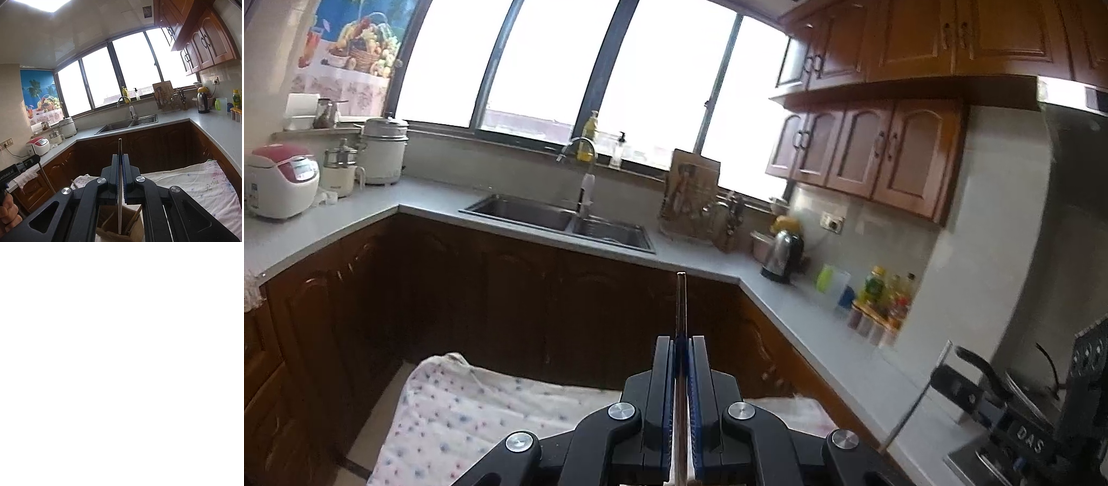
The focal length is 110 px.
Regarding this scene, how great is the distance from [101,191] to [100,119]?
196.4cm

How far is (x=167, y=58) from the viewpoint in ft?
5.175

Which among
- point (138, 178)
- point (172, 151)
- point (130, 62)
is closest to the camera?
point (138, 178)

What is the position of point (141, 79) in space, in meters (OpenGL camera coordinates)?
(0.334, 0.683, -1.793)

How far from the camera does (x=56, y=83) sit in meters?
2.129

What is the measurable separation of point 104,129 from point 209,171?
1458mm

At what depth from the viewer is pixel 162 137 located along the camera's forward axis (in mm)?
1176

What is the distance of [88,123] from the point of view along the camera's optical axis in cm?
209.4

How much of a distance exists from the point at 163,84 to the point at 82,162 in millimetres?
1560

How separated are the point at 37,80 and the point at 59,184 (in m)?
1.856

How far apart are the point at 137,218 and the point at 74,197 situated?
0.764 feet

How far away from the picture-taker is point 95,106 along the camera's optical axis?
212.4 centimetres

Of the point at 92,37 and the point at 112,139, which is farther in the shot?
the point at 92,37

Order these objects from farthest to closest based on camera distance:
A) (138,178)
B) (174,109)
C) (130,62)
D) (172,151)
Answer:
(130,62) → (174,109) → (172,151) → (138,178)

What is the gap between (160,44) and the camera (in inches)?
60.58

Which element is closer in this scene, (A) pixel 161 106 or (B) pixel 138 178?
(B) pixel 138 178

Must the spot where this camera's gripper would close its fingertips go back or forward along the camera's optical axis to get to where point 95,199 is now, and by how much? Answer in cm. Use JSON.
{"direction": "back", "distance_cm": 7.1}

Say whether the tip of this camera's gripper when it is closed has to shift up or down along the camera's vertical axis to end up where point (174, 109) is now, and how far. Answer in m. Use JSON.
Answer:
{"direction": "up", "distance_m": 0.209}

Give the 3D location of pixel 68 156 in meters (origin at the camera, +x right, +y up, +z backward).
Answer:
(-0.656, -0.429, -1.266)

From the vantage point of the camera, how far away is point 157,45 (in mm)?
1555

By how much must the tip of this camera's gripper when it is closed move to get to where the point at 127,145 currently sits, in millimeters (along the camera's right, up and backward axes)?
(77, -243, -1178)

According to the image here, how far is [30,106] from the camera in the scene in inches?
57.83

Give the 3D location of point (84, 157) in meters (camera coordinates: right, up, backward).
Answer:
(-0.526, -0.520, -1.514)

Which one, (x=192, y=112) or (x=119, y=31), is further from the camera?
(x=119, y=31)

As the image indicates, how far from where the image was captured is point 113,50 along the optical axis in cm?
175.6

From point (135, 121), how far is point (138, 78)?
75.7 centimetres

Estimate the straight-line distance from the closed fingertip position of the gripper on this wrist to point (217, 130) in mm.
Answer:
825
